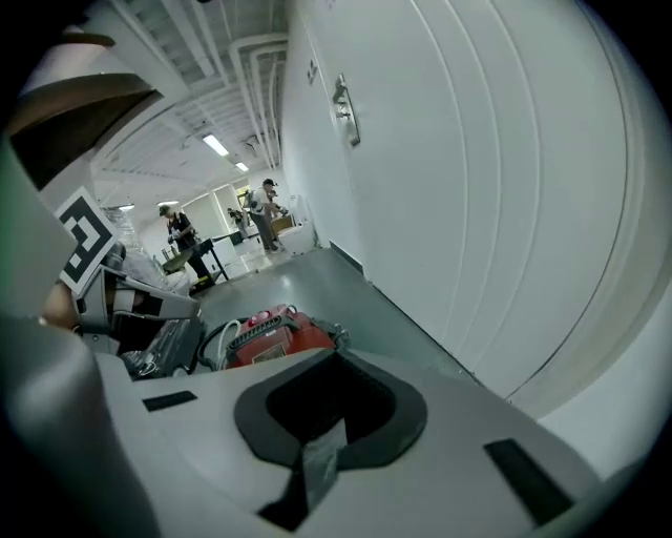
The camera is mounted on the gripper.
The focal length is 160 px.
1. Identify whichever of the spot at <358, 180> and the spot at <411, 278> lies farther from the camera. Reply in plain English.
I think the spot at <358, 180>.
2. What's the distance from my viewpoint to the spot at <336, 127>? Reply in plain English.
About 25in from the camera.
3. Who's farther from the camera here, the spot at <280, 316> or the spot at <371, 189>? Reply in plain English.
The spot at <371, 189>, I'd say.
